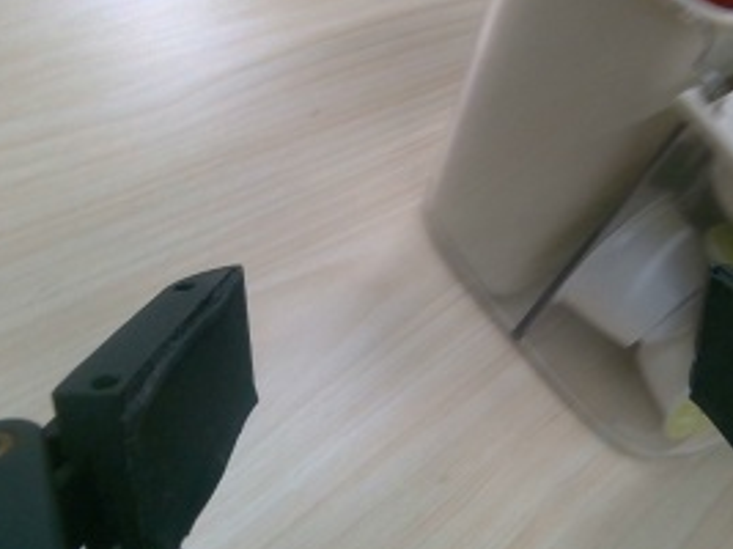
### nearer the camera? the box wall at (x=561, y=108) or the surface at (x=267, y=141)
The box wall at (x=561, y=108)

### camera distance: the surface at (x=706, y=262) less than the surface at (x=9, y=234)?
Yes

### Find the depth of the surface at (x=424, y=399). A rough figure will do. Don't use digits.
Twenty-one centimetres

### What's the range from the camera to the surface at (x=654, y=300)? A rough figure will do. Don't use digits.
Seventeen centimetres

